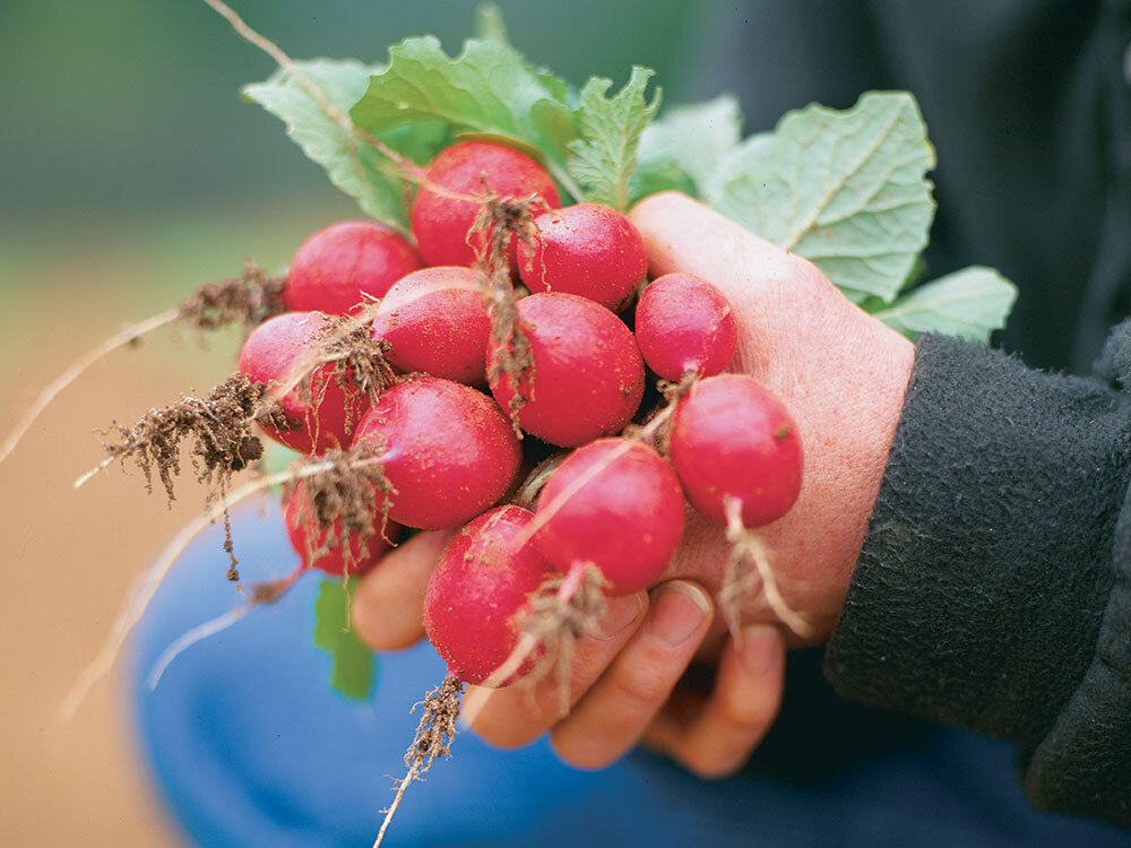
Is the distance from the camera to the red radish at [483, 593] smaller than the distance from the camera to the green leaf at [838, 189]? Answer in JSON. Answer: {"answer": true}
Now find how far the radish leaf at [469, 96] is from the green leaf at [838, 189]. Use mm. Roughly is fine. Answer in JSON. Answer: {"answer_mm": 101}
What's the camera depth reading for the radish root at [751, 579], in mm? Roughly is fine. Answer in JSON. Answer: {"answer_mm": 201}
Estimate how far from the lens the bunch of radishes is. Use mm. Roughly is fine. Answer in JSON. Answer: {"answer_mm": 225}
What's the depth to point [561, 515], in mm? Roughly is fine. Answer in JSON. Answer: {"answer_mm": 211}
Check whether the distance from the camera to the radish leaf at [469, 96] is below 700mm. Answer in JSON. Answer: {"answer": true}
i need the depth for point [918, 628]
Use mm. Roughly is fine. Answer in JSON. Answer: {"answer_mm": 254}
Estimate the camera's range to point [1077, 435]. Use mm. Roughly is fine. Answer in JSON. Answer: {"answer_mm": 246}
